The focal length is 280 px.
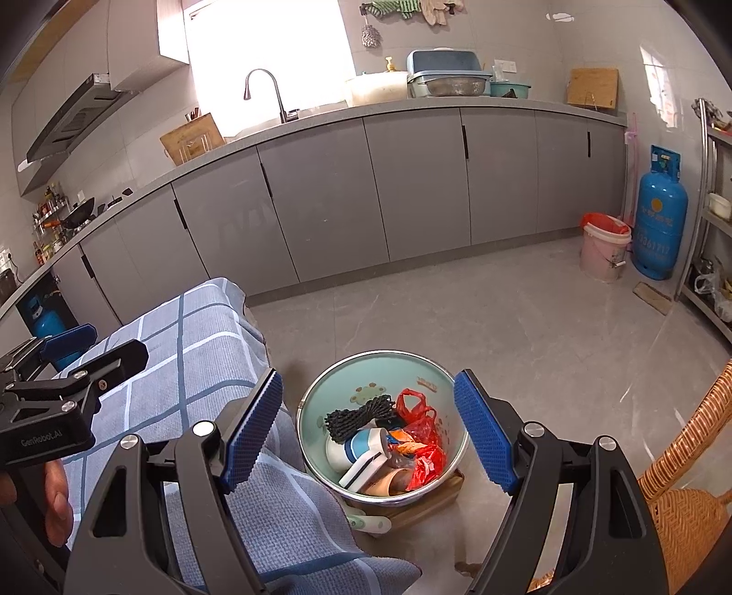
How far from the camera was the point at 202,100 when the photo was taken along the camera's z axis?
44.65 inches

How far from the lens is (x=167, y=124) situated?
1154mm

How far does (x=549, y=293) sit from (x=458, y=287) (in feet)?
1.342

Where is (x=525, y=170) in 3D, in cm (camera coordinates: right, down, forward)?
(75.0, -61.7, 107.3)

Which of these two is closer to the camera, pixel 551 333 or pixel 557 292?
pixel 551 333

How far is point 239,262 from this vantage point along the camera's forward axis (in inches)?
46.65

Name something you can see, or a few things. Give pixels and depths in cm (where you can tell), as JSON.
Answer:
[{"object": "blue gas cylinder", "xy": [659, 219]}, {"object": "pink bucket", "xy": [603, 249], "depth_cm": 88.7}, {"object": "wicker chair", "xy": [690, 522]}, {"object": "blue-and-white container", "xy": [359, 450], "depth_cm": 36.5}, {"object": "pale green metal basin", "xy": [320, 403], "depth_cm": 38.7}]

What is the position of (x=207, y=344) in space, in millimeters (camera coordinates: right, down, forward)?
(-216, 59, 339)

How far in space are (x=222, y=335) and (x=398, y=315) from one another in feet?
2.674

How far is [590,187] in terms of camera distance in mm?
1127

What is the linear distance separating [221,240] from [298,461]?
1110 millimetres

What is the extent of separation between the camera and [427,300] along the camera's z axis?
1.136 meters

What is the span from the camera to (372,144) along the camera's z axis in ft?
3.211

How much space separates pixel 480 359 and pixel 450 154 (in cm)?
81.2

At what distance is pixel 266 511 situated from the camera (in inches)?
6.19

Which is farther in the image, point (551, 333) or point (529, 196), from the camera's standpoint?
point (529, 196)

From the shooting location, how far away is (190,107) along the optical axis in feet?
3.735
